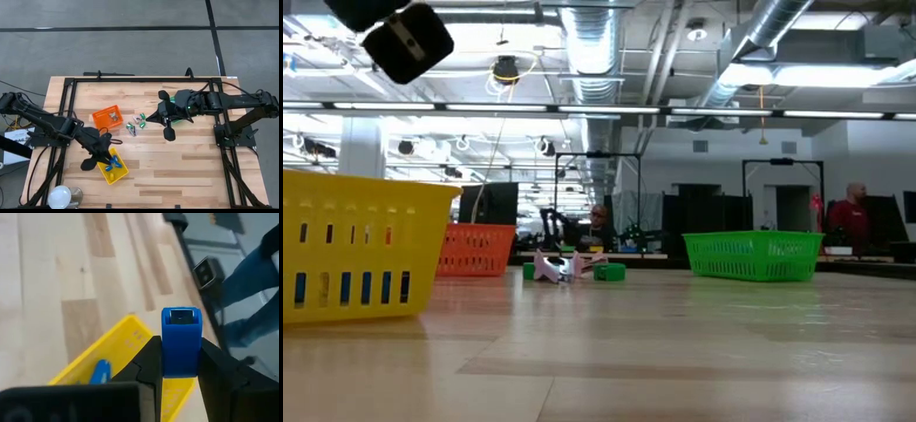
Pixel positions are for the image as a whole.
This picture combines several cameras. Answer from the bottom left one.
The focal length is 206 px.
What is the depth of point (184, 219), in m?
0.46
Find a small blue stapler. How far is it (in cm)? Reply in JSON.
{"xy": [180, 341], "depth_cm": 9.0}
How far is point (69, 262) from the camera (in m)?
0.30
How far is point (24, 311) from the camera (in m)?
0.25
